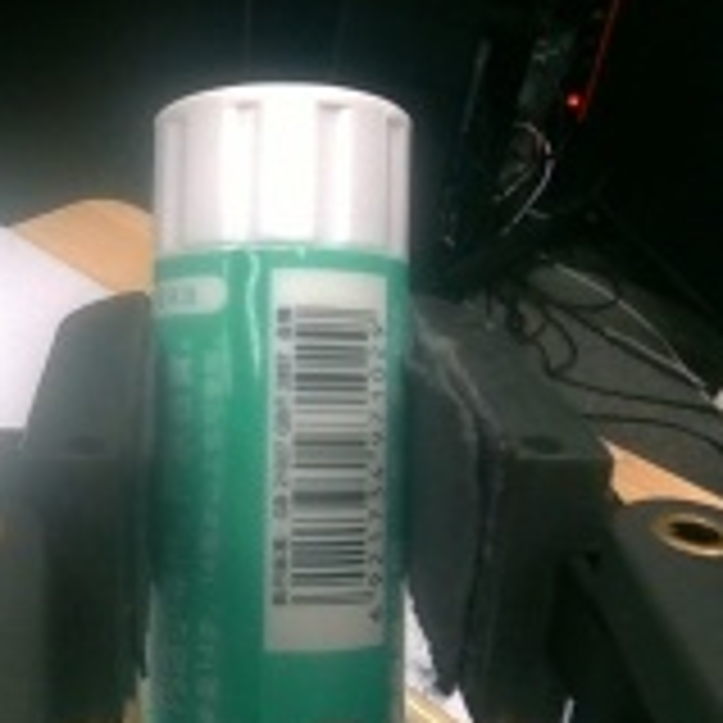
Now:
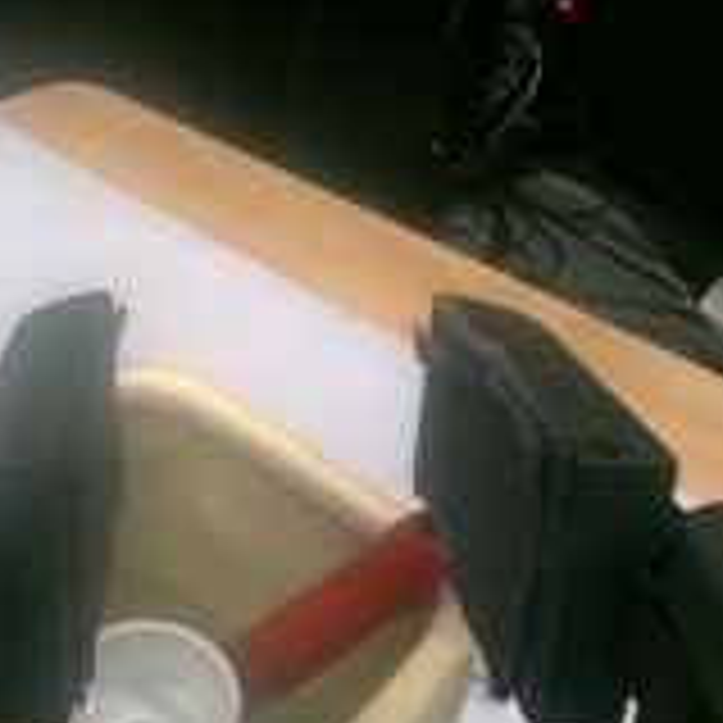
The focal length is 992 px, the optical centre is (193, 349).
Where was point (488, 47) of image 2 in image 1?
[500, 143]
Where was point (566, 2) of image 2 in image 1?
[574, 100]
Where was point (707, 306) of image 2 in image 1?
[722, 402]
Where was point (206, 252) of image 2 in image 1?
hidden
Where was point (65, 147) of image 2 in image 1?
[94, 267]
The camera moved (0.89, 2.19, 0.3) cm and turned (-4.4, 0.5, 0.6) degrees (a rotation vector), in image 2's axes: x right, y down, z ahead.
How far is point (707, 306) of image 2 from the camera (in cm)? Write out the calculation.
Match in image 1: (722, 402)
Lens distortion: small
Without the rotation = (722, 402) rotated by (4.4, -0.5, -0.6) degrees = (711, 320)
Disparity in y = 320 − 306 = 14 px
Pixels from centre = 320 − 349 = -29 px
Depth = (focal length × move down − pixels from centre × move ahead) ÷ disparity = (992 × 2.19 − (-29) × 0.3) ÷ 14 = (2172.48 − (-8.7)) ÷ 14 = 2181.18 ÷ 14 = 155.8 cm
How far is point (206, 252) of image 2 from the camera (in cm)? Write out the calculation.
Match in image 1: hidden, so can't triangulate
Estimated depth ≈ 40.8 cm
